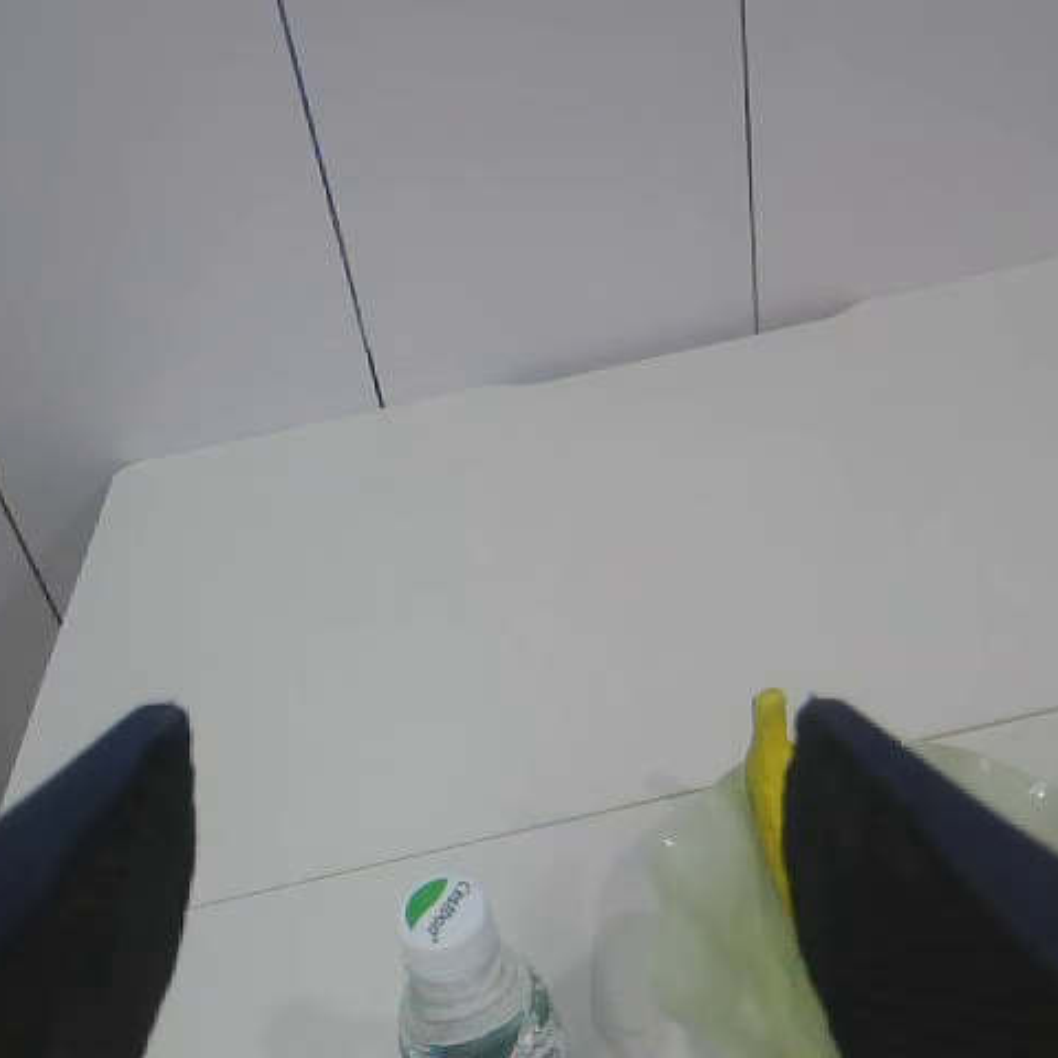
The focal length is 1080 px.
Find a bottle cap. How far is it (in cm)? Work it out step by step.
Location: (448, 931)
Edges: (399, 940), (492, 919)
Size in the image = √((492 - 399)² + (940 - 919)²) = 95 px
Physical size ≈ 3.1 cm
Depth = focal length × physical size / size in the image = 1080 × 3.1 / 95 = 35.2 cm
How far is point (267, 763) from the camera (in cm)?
70.2
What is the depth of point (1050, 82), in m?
1.037
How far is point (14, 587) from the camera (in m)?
1.169
